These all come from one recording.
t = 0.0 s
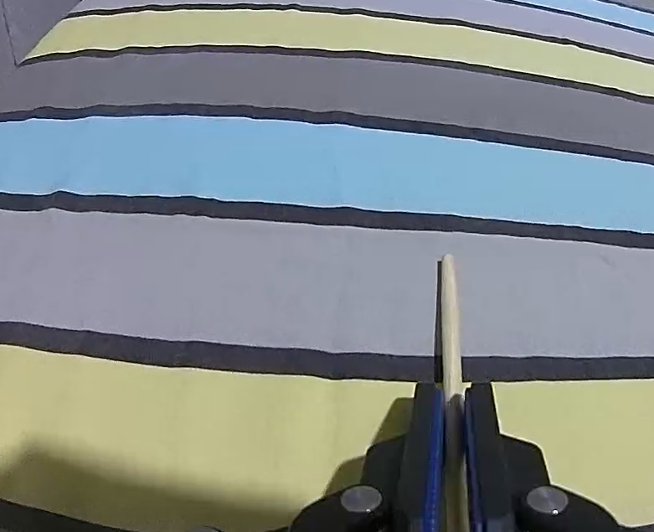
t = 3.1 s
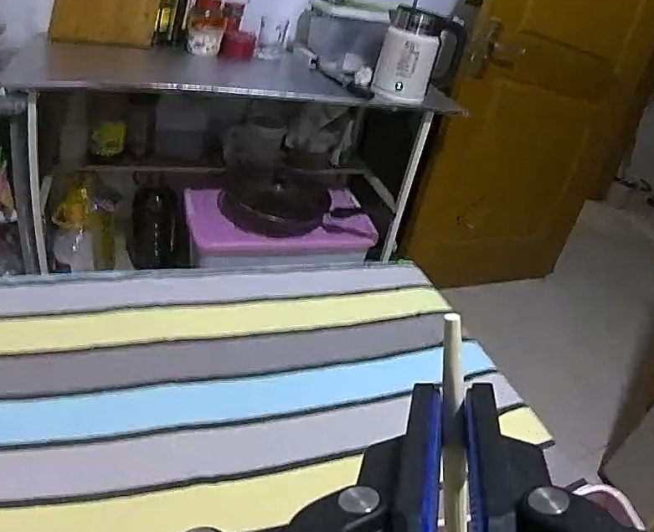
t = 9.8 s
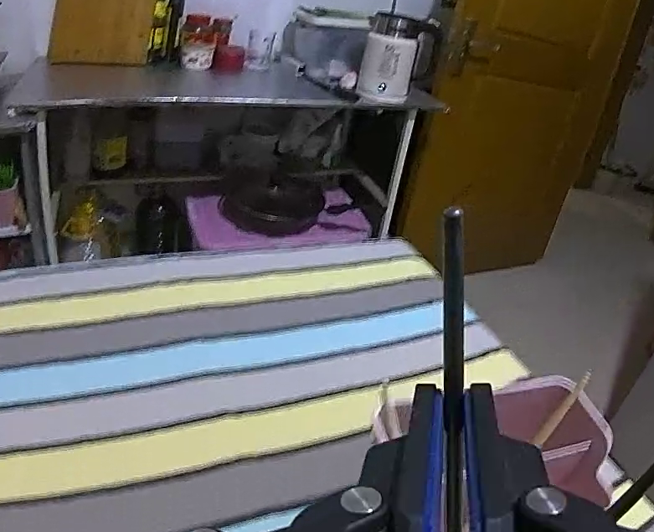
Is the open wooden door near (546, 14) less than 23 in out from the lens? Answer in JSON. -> {"estimate": false}
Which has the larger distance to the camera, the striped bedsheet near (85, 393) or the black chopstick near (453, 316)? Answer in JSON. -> {"estimate": "striped bedsheet"}
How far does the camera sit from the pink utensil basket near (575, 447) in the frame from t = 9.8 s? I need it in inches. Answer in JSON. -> {"estimate_in": 11.5}
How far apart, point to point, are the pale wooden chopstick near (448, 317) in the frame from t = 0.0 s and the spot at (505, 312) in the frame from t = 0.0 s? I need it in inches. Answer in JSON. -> {"estimate_in": 0.7}
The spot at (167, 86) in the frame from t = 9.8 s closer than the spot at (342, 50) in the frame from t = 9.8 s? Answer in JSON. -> {"estimate": true}
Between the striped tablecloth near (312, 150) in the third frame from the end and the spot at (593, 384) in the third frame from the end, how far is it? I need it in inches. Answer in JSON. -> {"estimate_in": 4.9}
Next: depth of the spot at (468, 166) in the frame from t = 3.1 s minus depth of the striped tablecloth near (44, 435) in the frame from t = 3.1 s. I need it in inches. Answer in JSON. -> {"estimate_in": 47.0}
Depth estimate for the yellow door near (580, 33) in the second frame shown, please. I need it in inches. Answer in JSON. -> {"estimate_in": 54.2}
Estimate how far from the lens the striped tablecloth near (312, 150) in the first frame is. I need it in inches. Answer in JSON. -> {"estimate_in": 7.3}
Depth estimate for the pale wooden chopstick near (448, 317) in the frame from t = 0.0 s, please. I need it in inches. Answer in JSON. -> {"estimate_in": 5.5}
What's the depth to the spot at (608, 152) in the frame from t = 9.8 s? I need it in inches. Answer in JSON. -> {"estimate_in": 126.6}
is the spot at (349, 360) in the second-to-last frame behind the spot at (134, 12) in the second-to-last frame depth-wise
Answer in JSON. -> {"estimate": false}
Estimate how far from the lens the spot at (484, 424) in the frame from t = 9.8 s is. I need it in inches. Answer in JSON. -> {"estimate_in": 4.0}
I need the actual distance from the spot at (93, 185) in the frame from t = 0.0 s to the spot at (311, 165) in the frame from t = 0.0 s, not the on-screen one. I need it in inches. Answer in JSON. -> {"estimate_in": 3.2}
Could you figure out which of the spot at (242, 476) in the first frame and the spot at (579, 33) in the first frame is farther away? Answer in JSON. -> {"estimate": "spot at (579, 33) in the first frame"}
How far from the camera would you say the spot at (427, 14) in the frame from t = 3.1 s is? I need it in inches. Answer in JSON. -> {"estimate_in": 44.8}
